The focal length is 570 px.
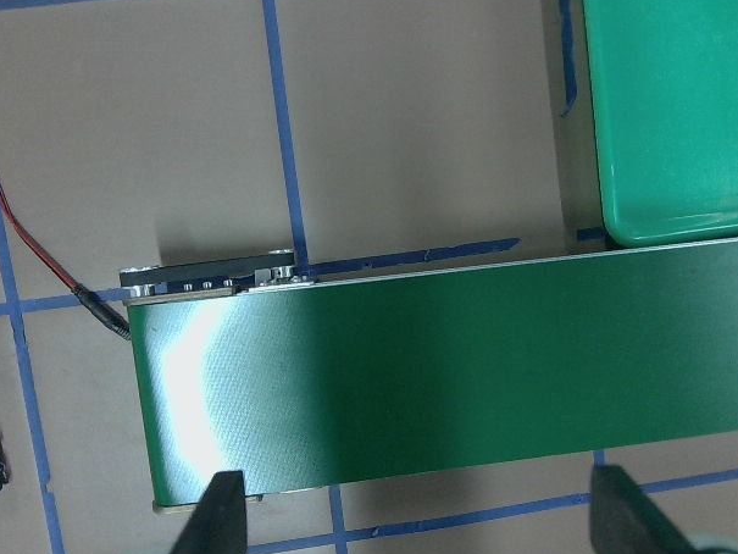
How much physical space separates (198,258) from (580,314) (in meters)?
0.31

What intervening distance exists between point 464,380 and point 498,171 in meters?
0.18

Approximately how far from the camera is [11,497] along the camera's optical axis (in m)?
0.48

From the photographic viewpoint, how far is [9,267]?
46.2cm

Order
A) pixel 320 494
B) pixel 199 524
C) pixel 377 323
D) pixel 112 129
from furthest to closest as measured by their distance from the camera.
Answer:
pixel 320 494
pixel 112 129
pixel 377 323
pixel 199 524

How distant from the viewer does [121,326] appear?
1.530 ft

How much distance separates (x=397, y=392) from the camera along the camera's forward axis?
41.9 cm

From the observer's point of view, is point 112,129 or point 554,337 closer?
point 554,337

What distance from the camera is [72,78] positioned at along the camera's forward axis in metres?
0.45

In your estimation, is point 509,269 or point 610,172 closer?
point 509,269

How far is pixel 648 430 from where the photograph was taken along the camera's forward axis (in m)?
0.43

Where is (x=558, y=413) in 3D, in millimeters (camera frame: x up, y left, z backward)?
(-103, -143, -428)

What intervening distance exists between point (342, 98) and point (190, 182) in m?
0.14

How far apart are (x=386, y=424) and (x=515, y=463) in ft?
0.52

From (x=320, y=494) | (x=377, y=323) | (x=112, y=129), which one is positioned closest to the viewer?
(x=377, y=323)

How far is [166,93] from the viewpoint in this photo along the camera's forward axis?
1.506 feet

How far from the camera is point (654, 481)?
51.7 cm

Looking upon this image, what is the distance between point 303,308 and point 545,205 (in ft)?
0.76

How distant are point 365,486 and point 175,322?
0.22m

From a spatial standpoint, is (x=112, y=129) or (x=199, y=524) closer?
(x=199, y=524)

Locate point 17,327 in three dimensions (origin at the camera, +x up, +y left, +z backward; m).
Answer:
(-0.042, 0.290, -0.466)

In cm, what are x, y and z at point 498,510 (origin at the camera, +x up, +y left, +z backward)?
(-21.1, -11.6, -50.9)

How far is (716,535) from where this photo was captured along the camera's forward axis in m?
0.53
